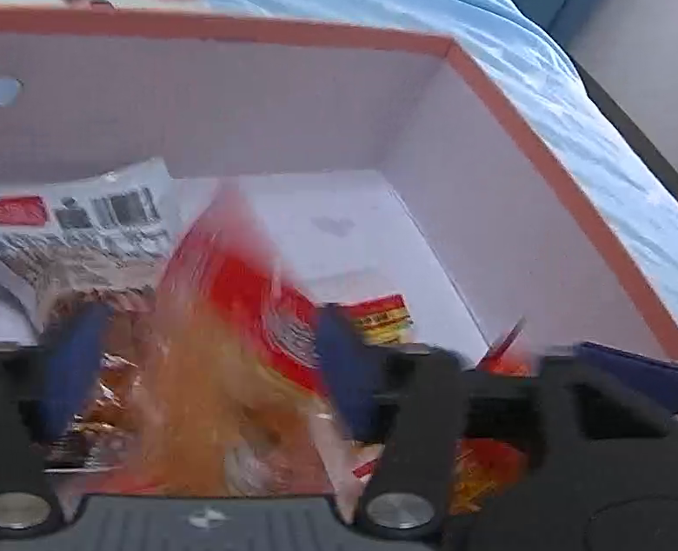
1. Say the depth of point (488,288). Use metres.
0.39 meters
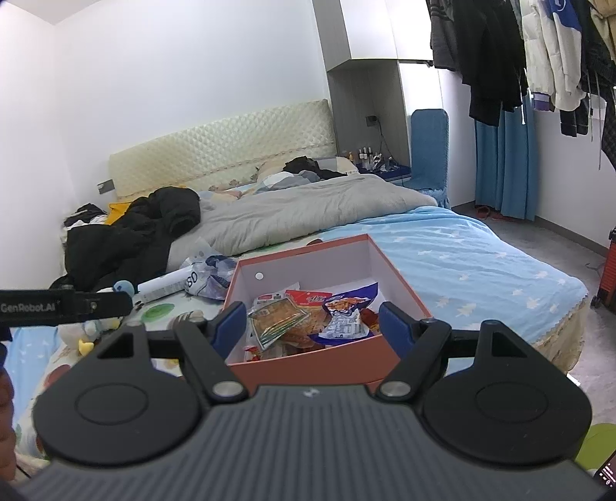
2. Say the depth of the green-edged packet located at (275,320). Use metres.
0.48 meters
